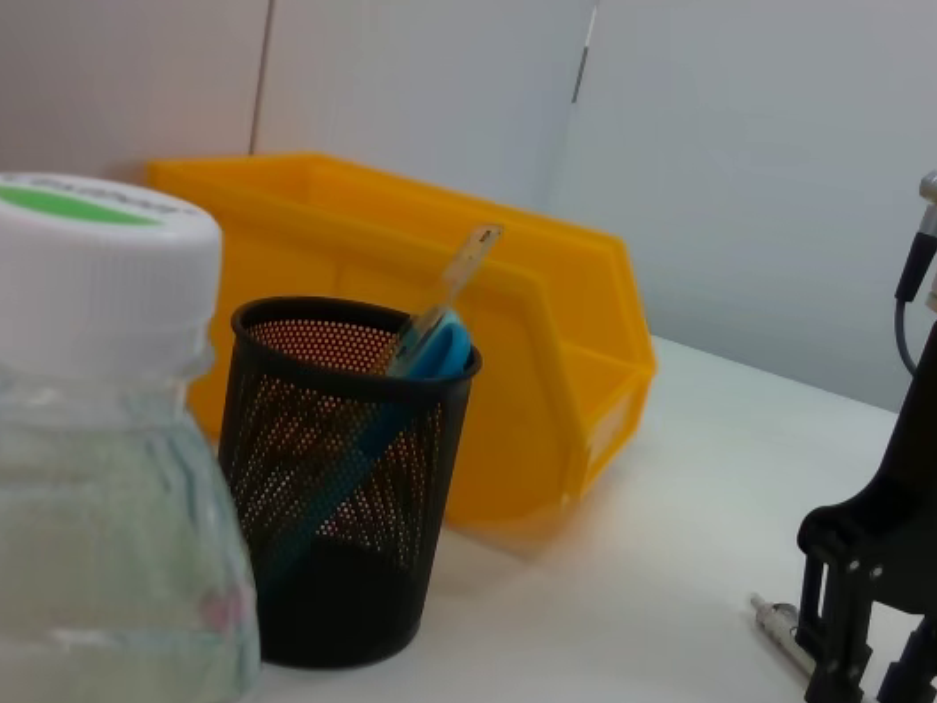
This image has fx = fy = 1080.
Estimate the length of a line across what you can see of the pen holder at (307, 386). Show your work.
Actual span: about 12.9 cm
Edges: (322, 668), (360, 304)
Span in the image = sqrt((360 - 322)^2 + (668 - 304)^2) = 366 px
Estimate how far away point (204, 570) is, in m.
0.15
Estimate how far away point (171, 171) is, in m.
0.47
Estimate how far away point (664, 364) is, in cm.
81.3
